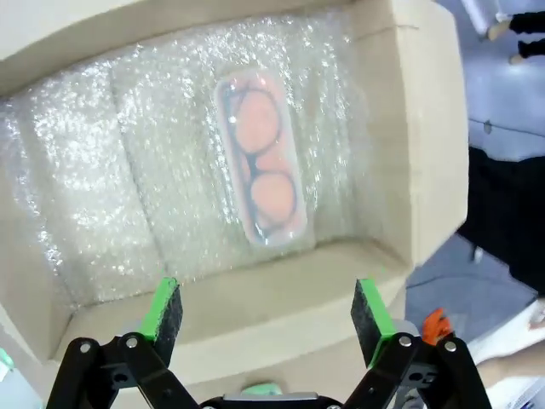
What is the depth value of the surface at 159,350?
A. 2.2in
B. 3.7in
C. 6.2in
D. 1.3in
B. 3.7in
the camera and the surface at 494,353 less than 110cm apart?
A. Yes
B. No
A. Yes
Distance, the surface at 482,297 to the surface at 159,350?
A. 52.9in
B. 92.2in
B. 92.2in
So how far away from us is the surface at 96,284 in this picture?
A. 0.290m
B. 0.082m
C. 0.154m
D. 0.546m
A. 0.290m
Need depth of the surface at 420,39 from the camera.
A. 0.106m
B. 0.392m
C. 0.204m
C. 0.204m
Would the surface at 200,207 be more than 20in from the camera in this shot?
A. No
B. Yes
A. No
